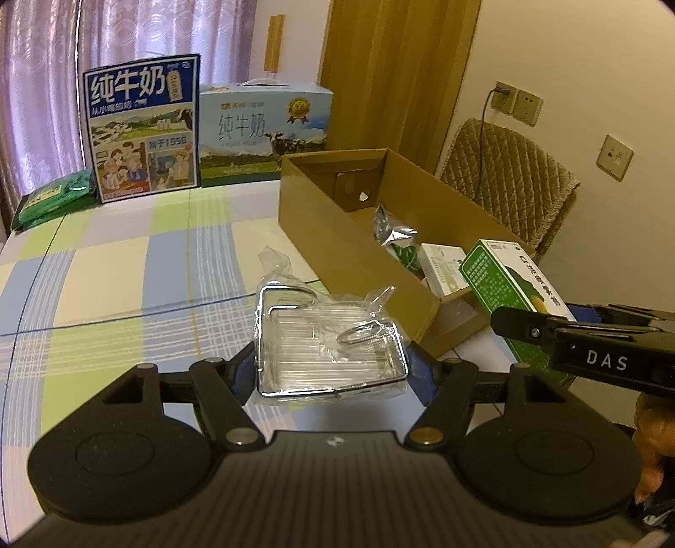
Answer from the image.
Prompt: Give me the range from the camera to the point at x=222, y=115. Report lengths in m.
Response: 0.519 metres

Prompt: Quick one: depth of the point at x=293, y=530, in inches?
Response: 1.4 inches

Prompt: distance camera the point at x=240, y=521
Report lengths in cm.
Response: 3.7 centimetres

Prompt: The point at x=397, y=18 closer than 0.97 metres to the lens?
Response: yes

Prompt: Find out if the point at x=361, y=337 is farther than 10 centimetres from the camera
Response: yes

